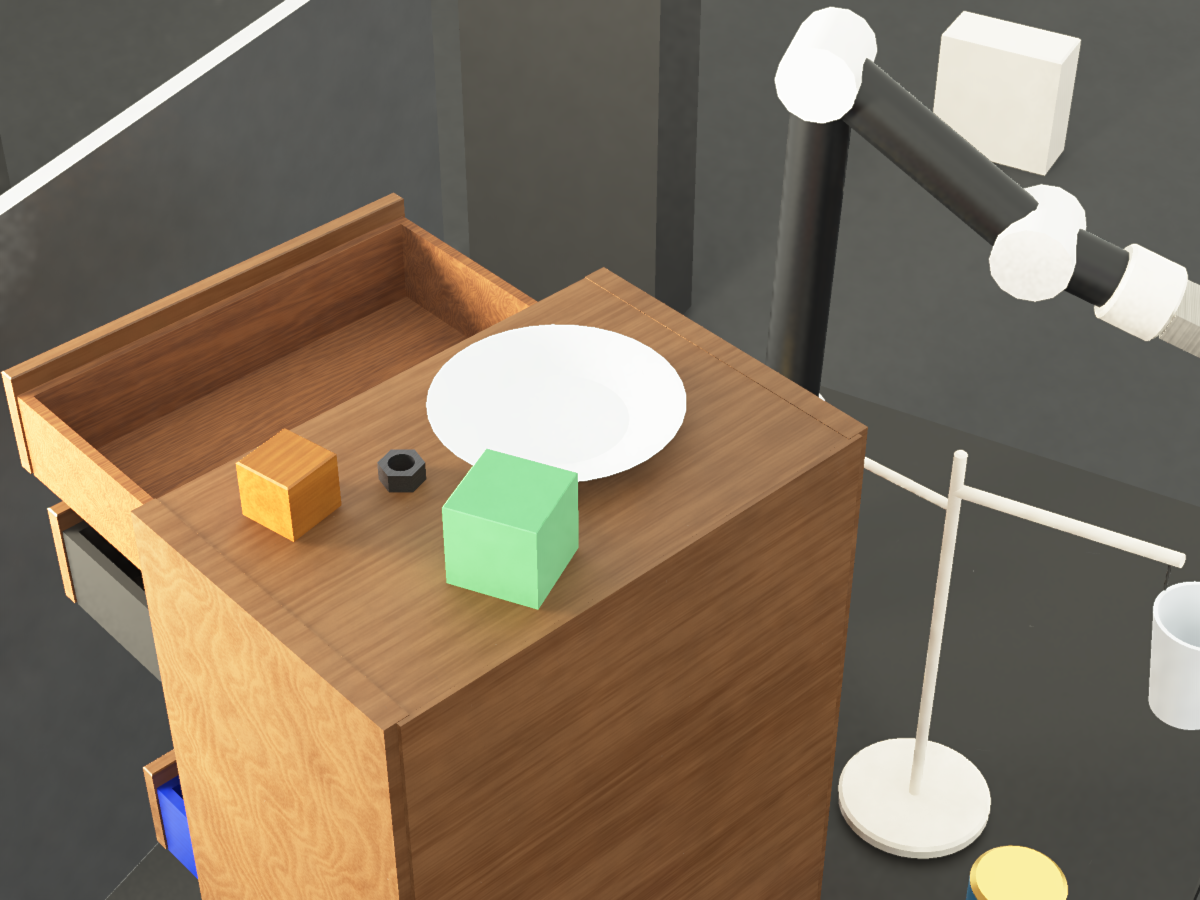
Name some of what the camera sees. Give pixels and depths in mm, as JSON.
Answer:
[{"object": "nut", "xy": [401, 471], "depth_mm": 1289}]

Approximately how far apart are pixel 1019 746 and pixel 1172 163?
2.47 meters

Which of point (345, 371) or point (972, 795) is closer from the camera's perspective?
point (345, 371)

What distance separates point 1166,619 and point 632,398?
1.498 feet

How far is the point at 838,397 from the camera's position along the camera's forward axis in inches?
89.08

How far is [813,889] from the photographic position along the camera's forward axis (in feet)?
5.29

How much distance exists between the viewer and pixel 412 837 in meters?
1.20

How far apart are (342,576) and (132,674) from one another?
3.233 feet

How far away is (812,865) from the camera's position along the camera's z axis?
1590 mm

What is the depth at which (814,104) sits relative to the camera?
5.622 feet

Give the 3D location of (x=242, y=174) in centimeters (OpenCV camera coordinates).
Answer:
(-34.8, -26.8, 205.2)

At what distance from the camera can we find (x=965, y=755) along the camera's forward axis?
6.093 ft

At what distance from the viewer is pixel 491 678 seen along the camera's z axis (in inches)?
46.43

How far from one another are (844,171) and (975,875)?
59.3cm

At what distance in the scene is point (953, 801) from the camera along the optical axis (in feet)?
5.89

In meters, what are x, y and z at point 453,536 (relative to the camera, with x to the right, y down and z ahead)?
(-0.084, 0.049, 1.204)

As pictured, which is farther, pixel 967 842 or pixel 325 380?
pixel 967 842

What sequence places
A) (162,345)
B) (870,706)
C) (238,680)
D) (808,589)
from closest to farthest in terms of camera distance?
(238,680)
(808,589)
(162,345)
(870,706)
